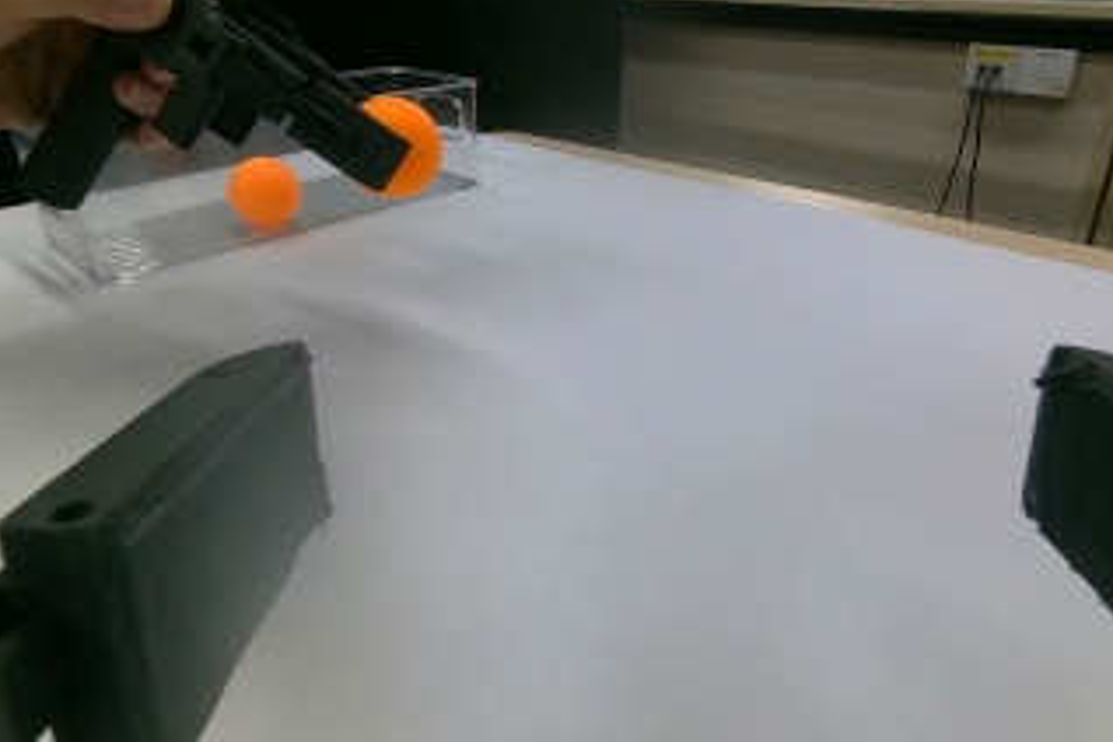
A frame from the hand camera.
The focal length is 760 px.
| depth of the orange ball at [264, 190] | 16 in. |
